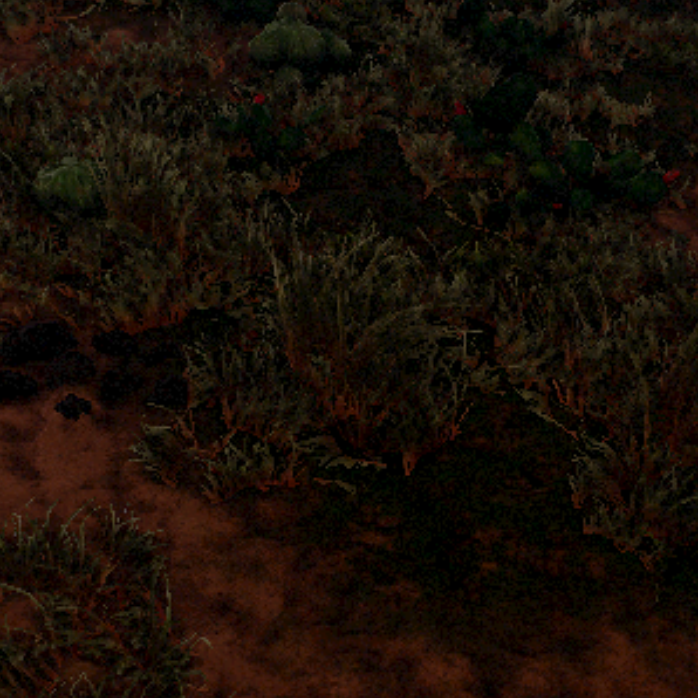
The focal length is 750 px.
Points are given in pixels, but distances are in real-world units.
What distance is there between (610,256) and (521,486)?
53.3 inches

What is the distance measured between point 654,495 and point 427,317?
3.81 feet

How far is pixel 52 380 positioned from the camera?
7.93 feet

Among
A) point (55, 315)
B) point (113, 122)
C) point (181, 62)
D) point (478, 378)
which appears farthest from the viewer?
point (181, 62)

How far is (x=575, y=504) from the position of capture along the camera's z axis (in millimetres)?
2034

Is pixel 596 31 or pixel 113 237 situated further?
pixel 596 31

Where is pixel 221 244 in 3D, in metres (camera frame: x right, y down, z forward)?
(-0.46, -0.36, 3.00)

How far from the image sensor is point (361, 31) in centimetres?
522

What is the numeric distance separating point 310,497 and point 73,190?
163cm

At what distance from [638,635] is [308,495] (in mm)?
959

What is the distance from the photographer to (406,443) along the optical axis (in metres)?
2.25

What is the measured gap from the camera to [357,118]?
407 cm

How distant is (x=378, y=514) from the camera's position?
6.64 ft

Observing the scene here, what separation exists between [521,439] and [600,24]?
4.66 m

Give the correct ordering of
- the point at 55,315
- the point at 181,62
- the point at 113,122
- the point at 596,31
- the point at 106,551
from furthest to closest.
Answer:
the point at 596,31 > the point at 181,62 > the point at 113,122 > the point at 55,315 > the point at 106,551

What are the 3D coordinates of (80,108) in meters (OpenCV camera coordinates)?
(-1.19, -1.06, 3.84)

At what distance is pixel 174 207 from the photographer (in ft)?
9.64

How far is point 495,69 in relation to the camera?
4804 millimetres

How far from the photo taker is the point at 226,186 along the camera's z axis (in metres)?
3.33

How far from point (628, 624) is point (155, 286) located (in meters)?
1.94

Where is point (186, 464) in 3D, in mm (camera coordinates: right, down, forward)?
(-451, 344, 2180)

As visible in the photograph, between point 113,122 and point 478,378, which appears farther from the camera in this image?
point 113,122

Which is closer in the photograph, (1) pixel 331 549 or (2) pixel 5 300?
(1) pixel 331 549
